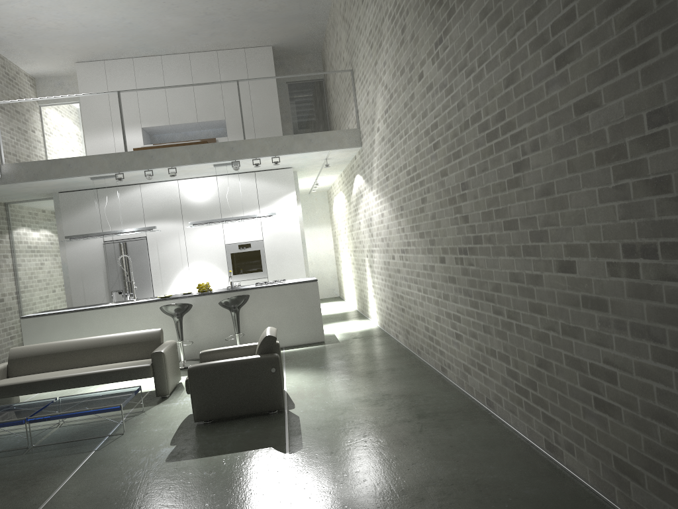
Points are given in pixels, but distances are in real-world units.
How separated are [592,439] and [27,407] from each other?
5.14 metres

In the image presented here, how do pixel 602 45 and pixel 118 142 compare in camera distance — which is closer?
pixel 602 45

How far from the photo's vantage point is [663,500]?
2.55 metres

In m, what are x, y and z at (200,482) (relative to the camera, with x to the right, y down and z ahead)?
(-0.93, 1.53, 3.95)

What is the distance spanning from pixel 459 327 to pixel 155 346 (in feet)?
12.5

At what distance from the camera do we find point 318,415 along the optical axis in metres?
5.18

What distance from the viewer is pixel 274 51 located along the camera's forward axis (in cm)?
1334

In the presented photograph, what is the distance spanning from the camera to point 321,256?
16.6 m

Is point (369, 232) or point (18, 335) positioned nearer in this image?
point (369, 232)

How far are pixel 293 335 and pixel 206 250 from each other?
9.11 ft

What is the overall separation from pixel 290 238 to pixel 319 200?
5894 mm

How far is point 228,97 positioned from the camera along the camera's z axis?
12.9m

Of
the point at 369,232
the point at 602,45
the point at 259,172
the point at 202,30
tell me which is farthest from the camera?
the point at 202,30

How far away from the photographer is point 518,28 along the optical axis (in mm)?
3385

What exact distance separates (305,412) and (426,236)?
84.9 inches

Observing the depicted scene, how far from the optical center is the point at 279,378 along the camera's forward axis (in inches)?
212

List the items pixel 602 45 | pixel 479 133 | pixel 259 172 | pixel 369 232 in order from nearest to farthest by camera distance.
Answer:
pixel 602 45 < pixel 479 133 < pixel 369 232 < pixel 259 172

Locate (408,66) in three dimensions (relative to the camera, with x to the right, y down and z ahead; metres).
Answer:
(0.70, -1.91, 5.98)

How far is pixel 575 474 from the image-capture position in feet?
10.9

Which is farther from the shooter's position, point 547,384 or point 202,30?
point 202,30

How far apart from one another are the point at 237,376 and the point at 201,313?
3729 mm

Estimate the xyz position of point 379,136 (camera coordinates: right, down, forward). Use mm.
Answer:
(550, -1588, 7933)

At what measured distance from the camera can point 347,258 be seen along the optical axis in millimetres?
13639
